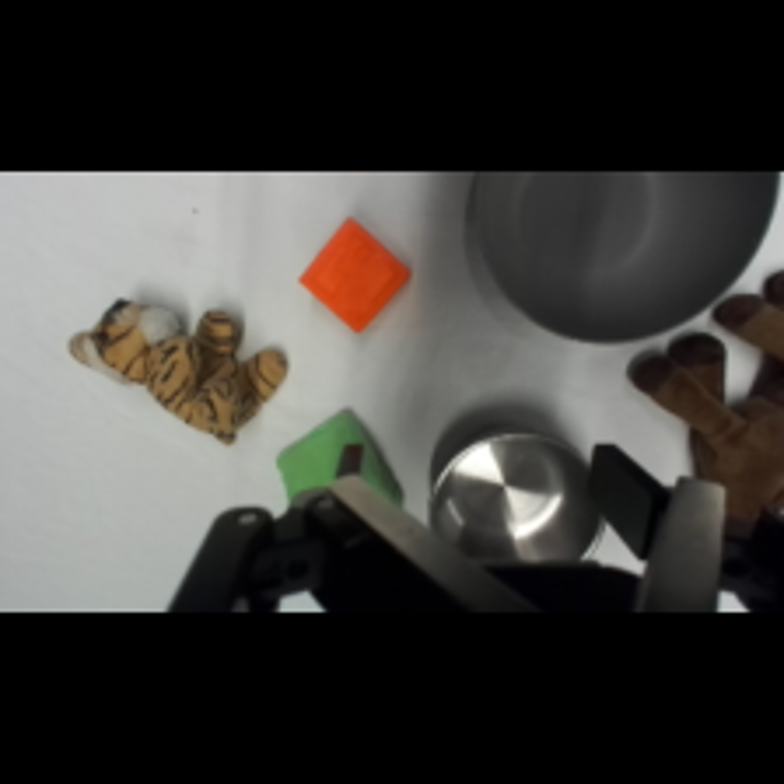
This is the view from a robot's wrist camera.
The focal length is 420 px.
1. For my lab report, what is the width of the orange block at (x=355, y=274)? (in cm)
Approximately 5.3 cm.
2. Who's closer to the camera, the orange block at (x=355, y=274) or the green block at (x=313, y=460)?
Going with the orange block.
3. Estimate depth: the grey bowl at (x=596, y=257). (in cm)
31.3 cm from the camera.
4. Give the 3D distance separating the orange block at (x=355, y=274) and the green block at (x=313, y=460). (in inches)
It's about 6.1 in.
